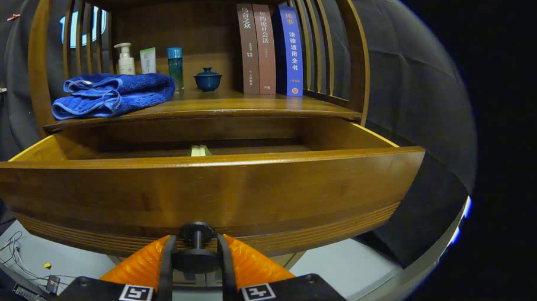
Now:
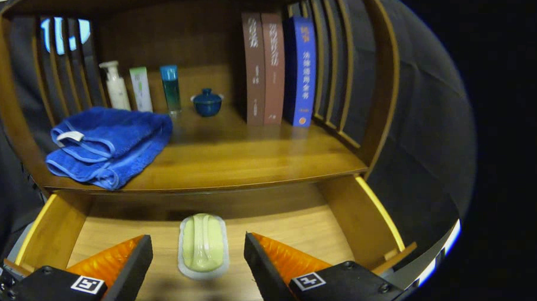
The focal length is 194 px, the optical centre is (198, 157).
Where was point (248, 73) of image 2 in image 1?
[242, 49]
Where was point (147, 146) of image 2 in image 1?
[151, 94]
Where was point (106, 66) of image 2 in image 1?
[120, 46]
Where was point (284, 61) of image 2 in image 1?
[273, 40]
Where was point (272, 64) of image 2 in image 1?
[263, 42]
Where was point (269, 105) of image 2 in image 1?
[263, 76]
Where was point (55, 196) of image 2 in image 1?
[55, 135]
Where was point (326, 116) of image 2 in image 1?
[316, 87]
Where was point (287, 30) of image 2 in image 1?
[275, 16]
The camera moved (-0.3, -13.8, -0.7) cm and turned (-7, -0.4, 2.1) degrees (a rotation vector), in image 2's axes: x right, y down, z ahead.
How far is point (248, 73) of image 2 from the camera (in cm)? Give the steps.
Same point in image 1: (242, 49)
Lens distortion: too large to triangulate
Depth by eye ~ 32.7 cm
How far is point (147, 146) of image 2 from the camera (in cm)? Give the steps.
Same point in image 1: (151, 94)
Lens distortion: too large to triangulate
Depth by eye ~ 30.3 cm
